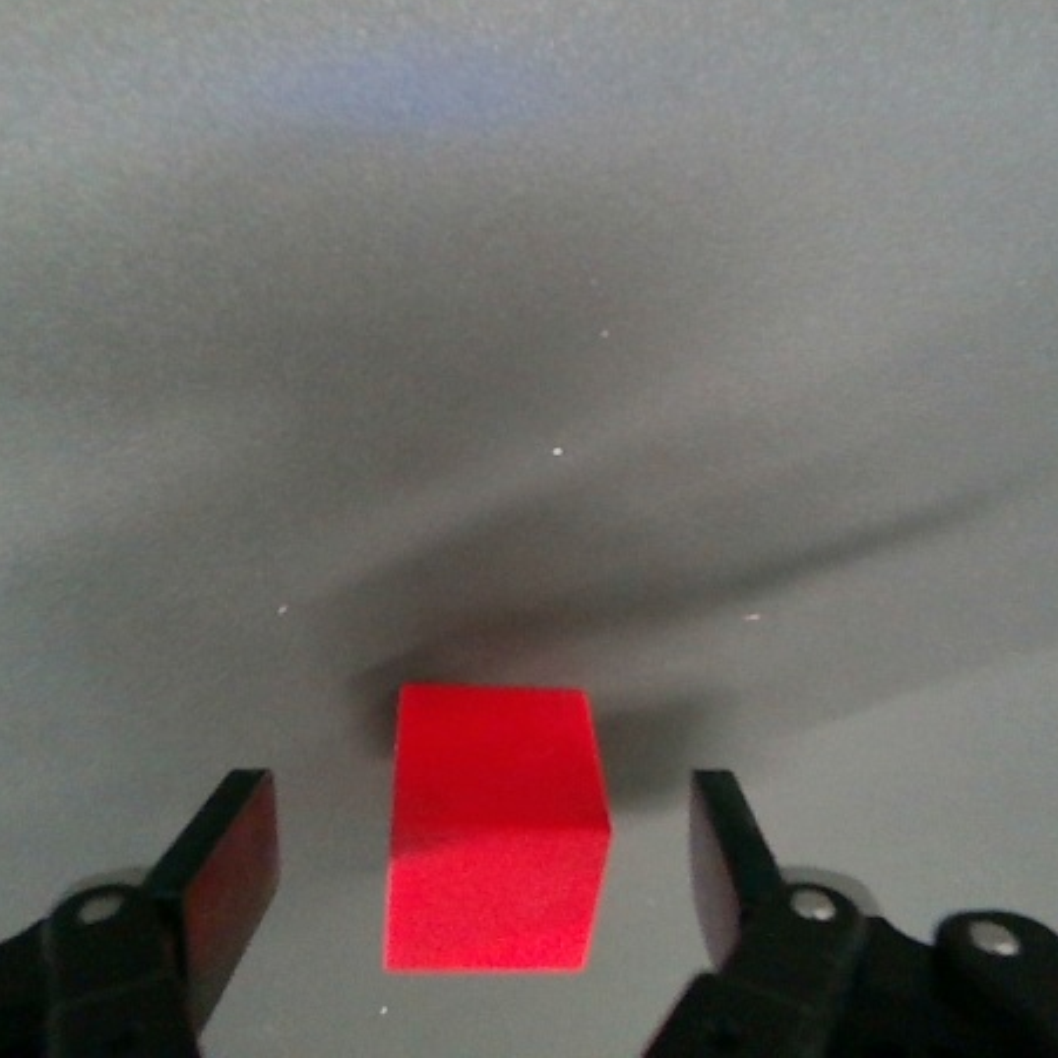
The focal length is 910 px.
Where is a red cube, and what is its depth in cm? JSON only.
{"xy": [493, 852], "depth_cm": 13.7}
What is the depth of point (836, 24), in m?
0.12
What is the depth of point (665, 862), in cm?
19.0
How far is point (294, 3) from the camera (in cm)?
11.4
